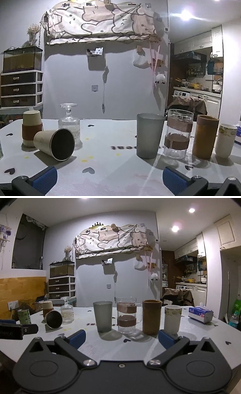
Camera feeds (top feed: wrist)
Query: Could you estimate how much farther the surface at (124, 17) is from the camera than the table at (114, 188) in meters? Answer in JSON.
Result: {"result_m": 1.03}
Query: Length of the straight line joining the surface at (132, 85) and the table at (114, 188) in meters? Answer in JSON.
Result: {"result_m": 1.17}
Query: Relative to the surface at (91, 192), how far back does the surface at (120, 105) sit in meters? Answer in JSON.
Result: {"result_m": 1.15}
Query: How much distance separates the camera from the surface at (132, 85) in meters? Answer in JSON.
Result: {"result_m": 1.40}
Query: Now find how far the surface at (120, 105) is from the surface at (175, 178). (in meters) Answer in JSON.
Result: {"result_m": 1.29}
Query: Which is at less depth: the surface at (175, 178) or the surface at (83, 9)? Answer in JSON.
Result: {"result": "surface at (175, 178)"}
